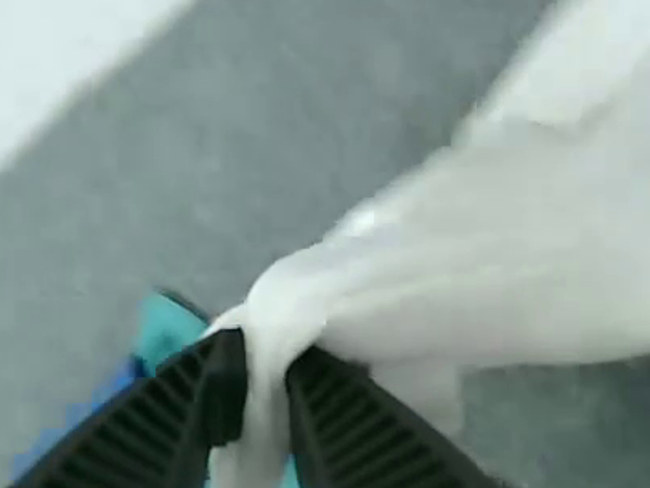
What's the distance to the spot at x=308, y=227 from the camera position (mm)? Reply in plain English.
391 millimeters from the camera.
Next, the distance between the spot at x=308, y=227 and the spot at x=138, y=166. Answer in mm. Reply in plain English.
The distance is about 125 millimeters.
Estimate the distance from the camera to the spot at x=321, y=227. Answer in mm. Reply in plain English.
389 millimeters, roughly.
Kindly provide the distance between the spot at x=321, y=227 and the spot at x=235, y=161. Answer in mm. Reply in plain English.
Close to 71 millimeters.
